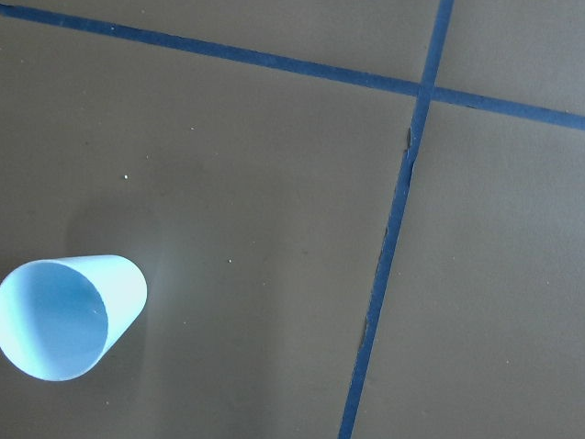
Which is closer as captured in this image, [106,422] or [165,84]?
[165,84]

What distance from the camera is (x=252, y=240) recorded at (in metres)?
0.336

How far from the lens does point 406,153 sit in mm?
323

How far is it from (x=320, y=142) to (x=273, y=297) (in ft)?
0.416

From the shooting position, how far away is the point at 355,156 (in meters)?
0.325

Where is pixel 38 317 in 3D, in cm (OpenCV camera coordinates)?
(-17.8, 6.9, 29.8)

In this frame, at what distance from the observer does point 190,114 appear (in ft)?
1.088

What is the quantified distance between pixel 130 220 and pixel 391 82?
231 millimetres

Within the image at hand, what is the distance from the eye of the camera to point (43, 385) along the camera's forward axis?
1.174ft

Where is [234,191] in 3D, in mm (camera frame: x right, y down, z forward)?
(-45, -22, 334)

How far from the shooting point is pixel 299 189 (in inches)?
13.00

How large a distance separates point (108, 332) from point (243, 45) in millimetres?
226

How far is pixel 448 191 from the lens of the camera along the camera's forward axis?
0.323 metres

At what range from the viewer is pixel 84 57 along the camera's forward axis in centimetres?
33.4

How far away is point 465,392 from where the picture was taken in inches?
13.12

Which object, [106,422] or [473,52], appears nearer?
[473,52]

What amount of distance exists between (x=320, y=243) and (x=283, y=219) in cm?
3.5

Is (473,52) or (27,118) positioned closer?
(473,52)

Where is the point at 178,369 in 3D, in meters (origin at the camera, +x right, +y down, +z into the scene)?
(-0.093, 0.123, 0.348)

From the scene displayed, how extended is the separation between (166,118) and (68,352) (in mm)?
183

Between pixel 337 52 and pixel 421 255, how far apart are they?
0.549ft
